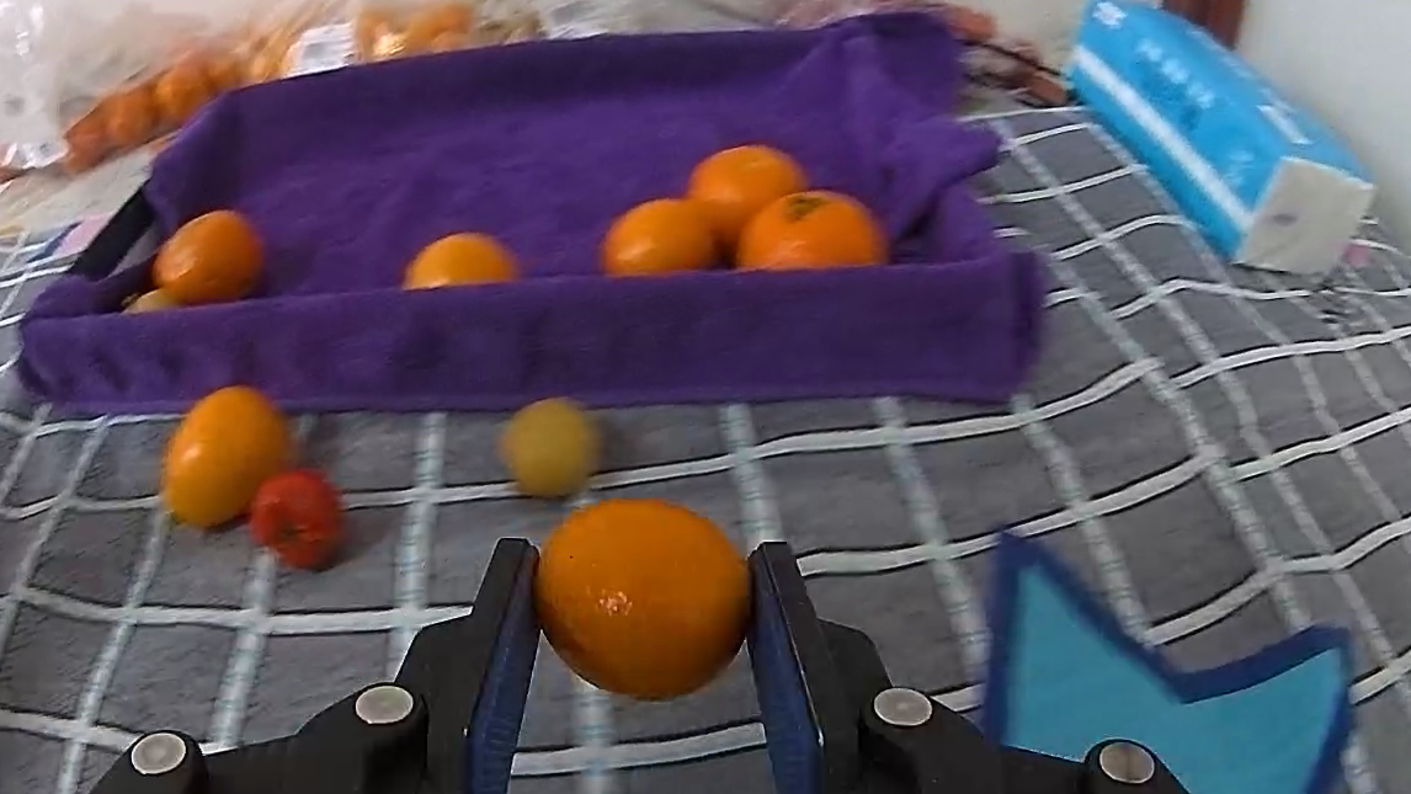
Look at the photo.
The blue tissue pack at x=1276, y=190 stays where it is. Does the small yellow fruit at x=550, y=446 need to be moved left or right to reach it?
right

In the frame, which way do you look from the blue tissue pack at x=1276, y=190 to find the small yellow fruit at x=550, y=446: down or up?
down

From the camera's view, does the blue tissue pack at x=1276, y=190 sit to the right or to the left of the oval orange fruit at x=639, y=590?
right

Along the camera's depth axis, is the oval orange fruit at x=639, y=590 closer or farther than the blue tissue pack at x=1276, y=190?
closer

